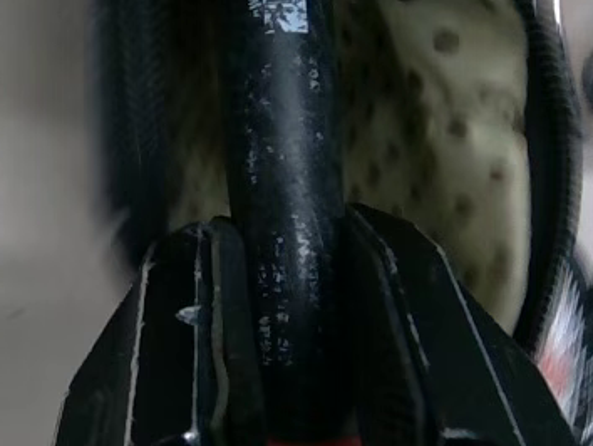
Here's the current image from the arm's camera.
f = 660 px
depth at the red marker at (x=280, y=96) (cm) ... 9.6
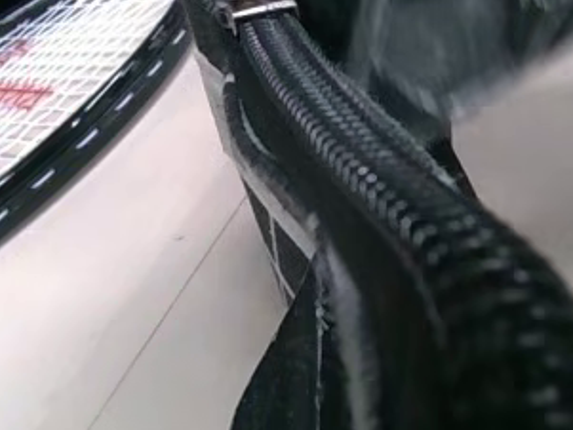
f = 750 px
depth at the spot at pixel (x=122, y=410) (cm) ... 21.9
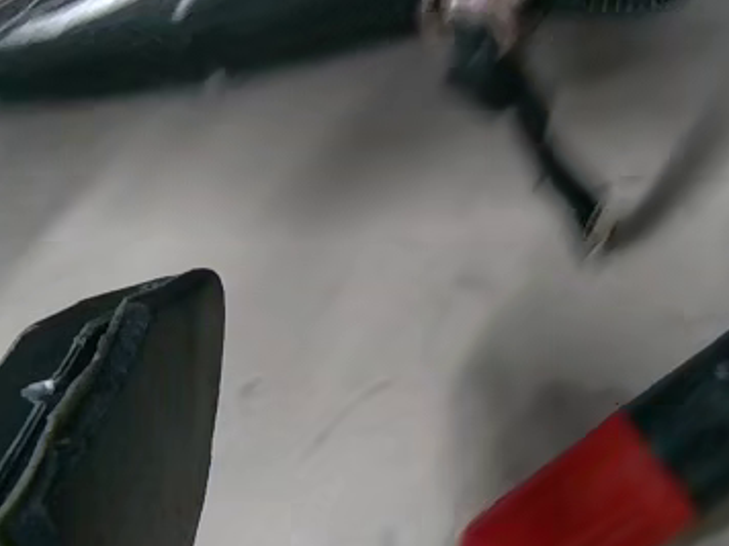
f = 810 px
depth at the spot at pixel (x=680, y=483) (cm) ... 10.3
